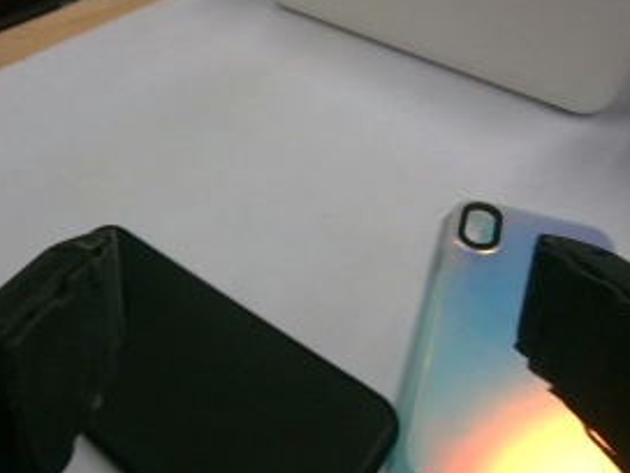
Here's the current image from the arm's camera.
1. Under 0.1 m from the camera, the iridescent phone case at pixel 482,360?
No
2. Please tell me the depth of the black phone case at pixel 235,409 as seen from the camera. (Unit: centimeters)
Depth: 18.0 cm.
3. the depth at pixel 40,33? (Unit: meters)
The camera is 0.422 m from pixel 40,33.
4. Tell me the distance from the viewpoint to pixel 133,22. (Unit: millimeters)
About 397 mm from the camera.
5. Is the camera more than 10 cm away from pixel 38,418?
No
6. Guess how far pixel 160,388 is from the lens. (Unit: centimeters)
Depth: 18.3 cm.
